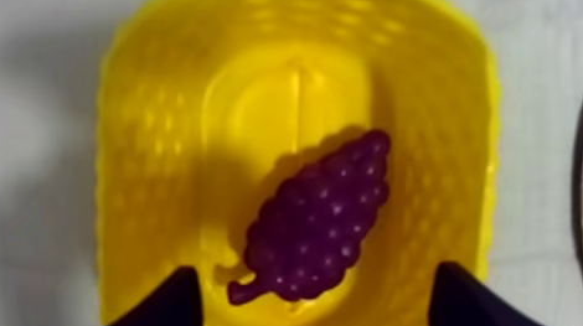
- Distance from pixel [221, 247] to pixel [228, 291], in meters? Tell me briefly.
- 0.036 metres
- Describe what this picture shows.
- A top-down view of a yellow plastic basket on a pale surface with a purple toy bunch of grapes inside, and dark gripper tips visible at the bottom edge.
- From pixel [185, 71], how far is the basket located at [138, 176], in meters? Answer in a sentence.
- It comes to 0.070 metres.
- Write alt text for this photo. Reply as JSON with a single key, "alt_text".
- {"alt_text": "A toy bunch of purple grapes inside a yellow plastic basket, seen from above."}
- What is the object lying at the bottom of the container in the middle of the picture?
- It is a toy bunch of purple grapes.
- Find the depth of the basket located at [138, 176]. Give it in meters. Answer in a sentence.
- The depth is 0.239 metres.
